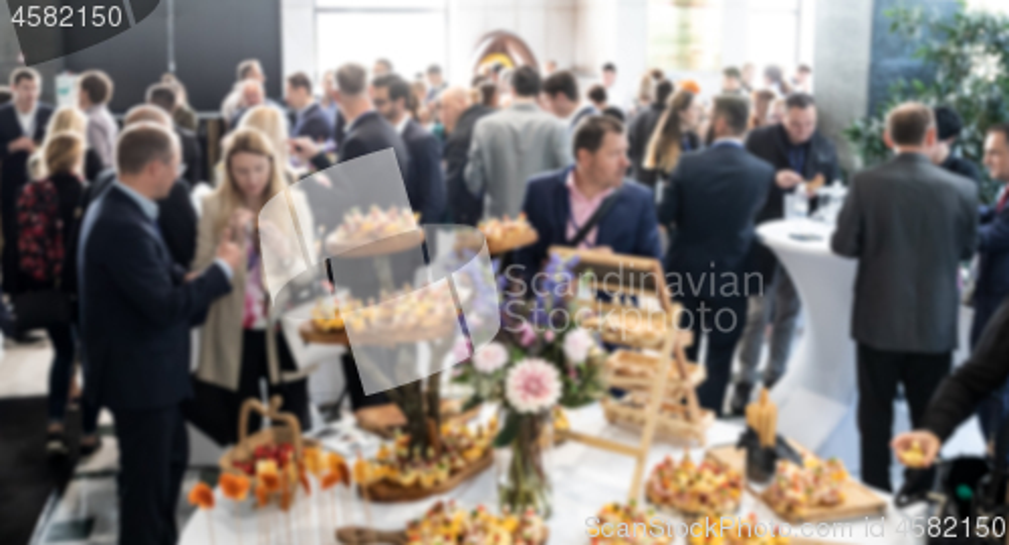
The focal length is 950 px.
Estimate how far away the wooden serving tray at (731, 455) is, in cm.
171.6
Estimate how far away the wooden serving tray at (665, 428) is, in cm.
208.0
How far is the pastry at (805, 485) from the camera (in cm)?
172.9
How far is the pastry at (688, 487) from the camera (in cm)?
172.9
